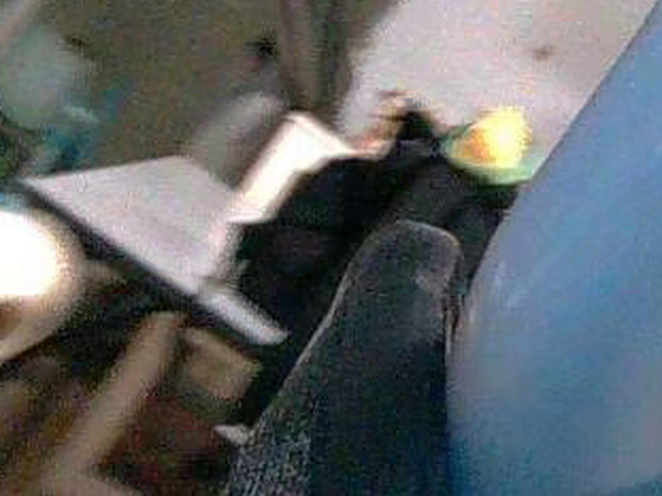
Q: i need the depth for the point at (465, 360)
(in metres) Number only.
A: 0.063
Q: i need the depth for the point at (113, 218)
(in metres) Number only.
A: 0.994
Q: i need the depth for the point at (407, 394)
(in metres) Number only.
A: 0.061
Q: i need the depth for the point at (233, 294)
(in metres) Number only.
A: 0.926
